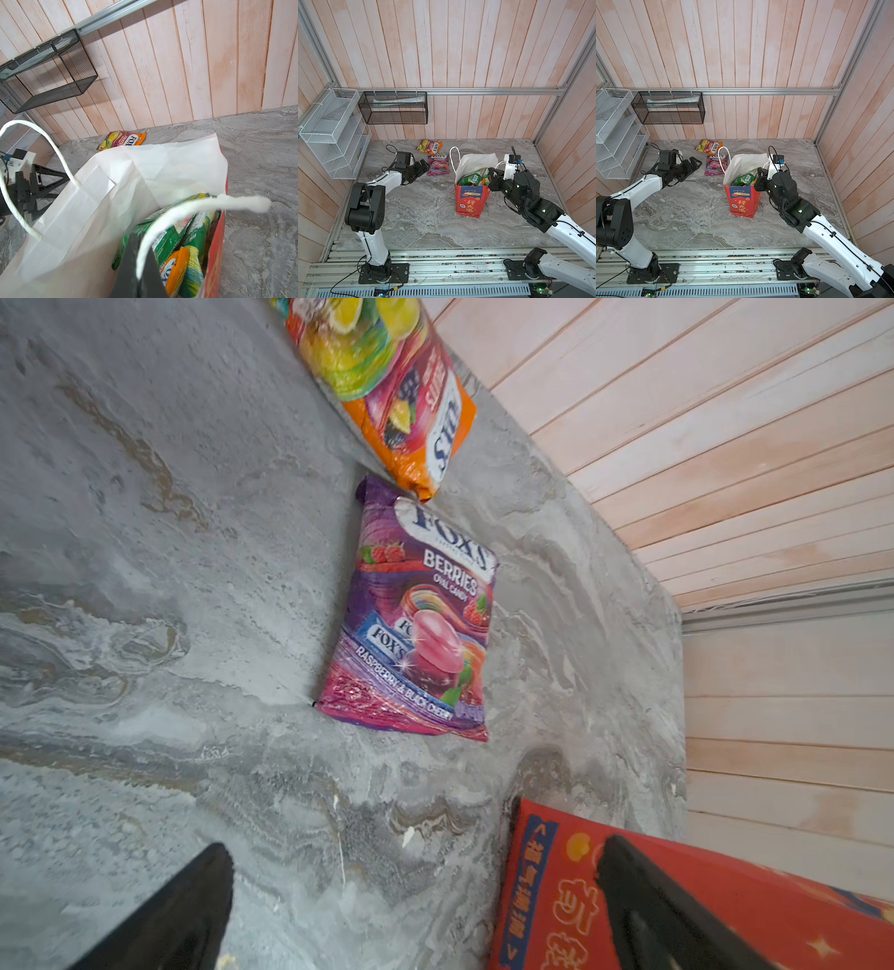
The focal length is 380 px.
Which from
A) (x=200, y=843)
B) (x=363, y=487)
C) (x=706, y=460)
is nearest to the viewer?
(x=200, y=843)

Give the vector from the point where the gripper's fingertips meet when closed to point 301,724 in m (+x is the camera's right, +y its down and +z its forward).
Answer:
(-0.073, -0.006, 0.110)

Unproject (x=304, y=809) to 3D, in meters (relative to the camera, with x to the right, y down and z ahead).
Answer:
(-0.079, 0.090, 0.198)

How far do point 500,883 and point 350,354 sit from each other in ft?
1.180

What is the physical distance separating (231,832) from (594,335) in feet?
1.376

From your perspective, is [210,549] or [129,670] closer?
[129,670]

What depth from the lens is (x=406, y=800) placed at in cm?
24.8

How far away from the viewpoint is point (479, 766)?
304 millimetres

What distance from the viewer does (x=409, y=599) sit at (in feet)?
0.751

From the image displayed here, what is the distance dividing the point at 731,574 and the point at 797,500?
17.8cm

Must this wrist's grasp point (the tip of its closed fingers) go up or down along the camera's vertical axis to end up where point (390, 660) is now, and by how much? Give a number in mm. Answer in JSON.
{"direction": "up", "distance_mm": 39}

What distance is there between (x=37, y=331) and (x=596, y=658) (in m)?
0.503

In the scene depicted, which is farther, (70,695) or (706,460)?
(706,460)

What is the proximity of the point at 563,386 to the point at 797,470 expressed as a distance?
288 millimetres

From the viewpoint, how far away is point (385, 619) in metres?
0.217

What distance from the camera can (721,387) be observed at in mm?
366

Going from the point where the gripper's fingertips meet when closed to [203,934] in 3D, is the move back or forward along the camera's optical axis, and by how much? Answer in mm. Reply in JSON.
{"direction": "back", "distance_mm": 17}

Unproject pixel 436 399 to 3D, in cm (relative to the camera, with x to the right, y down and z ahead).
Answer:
(-0.9, -14.4, 25.2)

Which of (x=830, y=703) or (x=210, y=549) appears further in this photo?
(x=830, y=703)

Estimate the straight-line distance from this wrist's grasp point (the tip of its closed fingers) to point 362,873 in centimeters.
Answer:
15.6

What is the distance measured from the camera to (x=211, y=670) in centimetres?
17.3

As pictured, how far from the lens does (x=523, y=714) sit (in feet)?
1.161

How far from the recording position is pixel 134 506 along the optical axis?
159 mm

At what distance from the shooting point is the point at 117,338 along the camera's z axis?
16.2cm

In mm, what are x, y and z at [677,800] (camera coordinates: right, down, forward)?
(369, 252, 636)

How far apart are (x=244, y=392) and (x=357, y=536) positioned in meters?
0.093

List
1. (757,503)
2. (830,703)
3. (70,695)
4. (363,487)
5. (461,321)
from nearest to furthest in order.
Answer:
(70,695)
(363,487)
(461,321)
(757,503)
(830,703)
